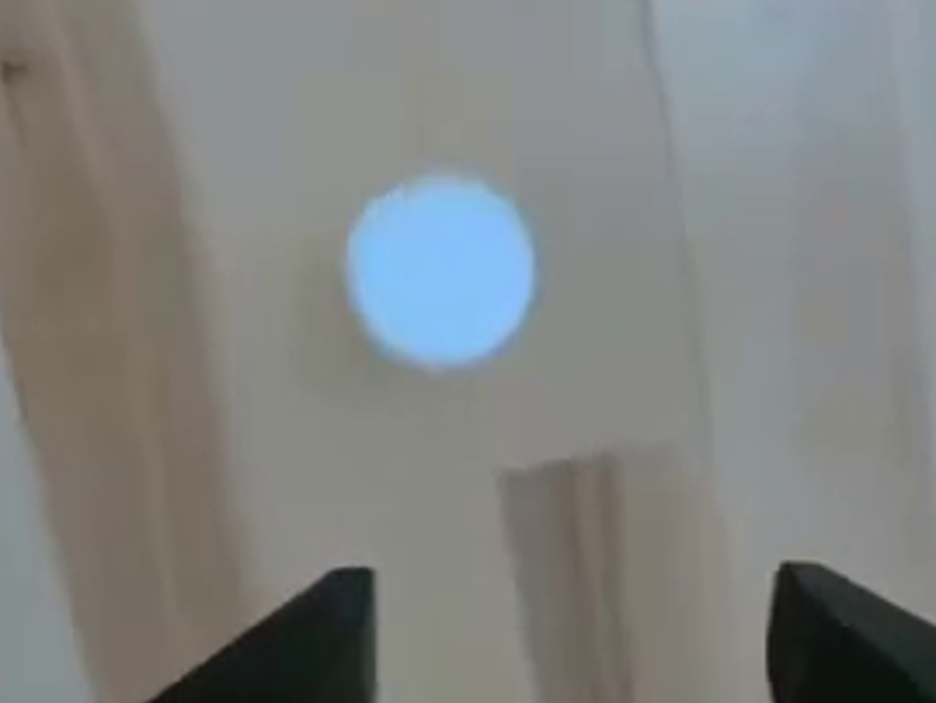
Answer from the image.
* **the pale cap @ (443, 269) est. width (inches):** 1.0
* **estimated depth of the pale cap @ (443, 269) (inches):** 6.2
